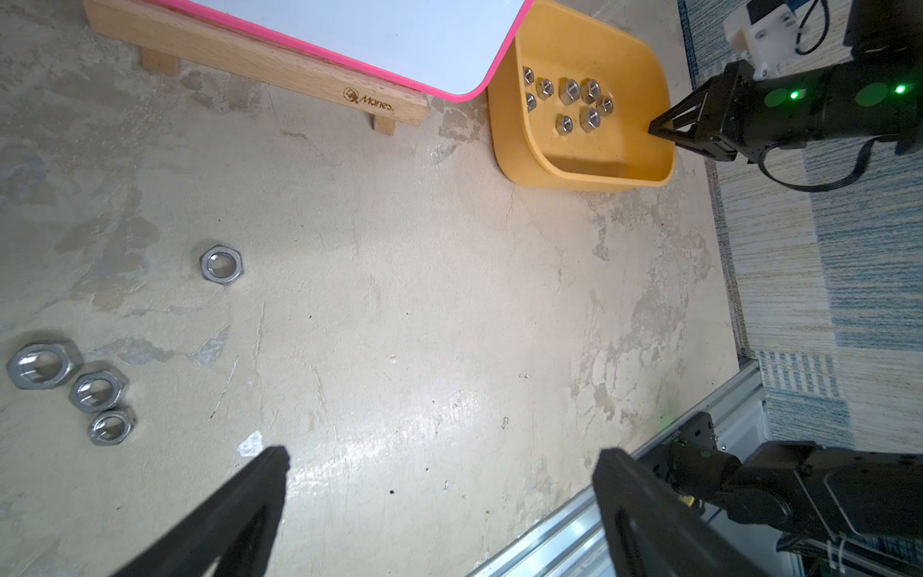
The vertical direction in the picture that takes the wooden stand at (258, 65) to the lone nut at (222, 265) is down.
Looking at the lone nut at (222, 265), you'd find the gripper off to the right in this shot.
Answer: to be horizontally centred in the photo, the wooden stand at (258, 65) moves right.
